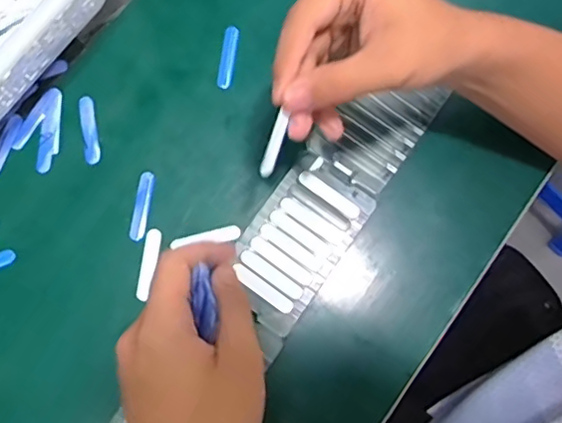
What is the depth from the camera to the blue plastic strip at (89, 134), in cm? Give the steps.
Edge pixels: (84, 96), (94, 164)
Actual span across the line of sight ≈ 5.2 cm
Span in the image = √((94 − 84)² + (164 − 96)²) = 69 px
Focal length ≈ 560 px
Depth = focal length × actual span / span in the image = 560 × 5.2 / 69 = 42.2 cm
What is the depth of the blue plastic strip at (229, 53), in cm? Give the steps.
Edge pixels: (233, 25), (223, 89)
Actual span across the line of sight ≈ 5.0 cm
Span in the image = √((233 − 223)² + (89 − 25)²) = 65 px
Depth = focal length × actual span / span in the image = 560 × 5.0 / 65 = 43.1 cm
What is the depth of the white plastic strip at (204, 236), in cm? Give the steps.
Edge pixels: (170, 243), (241, 231)
Actual span across the line of sight ≈ 5.2 cm
Span in the image = √((241 − 170)² + (243 − 231)²) = 72 px
Depth = focal length × actual span / span in the image = 560 × 5.2 / 72 = 40.4 cm
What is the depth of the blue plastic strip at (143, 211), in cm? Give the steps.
Edge pixels: (148, 171), (135, 241)
Actual span across the line of sight ≈ 5.2 cm
Span in the image = √((148 − 135)² + (241 − 171)²) = 71 px
Depth = focal length × actual span / span in the image = 560 × 5.2 / 71 = 41.0 cm
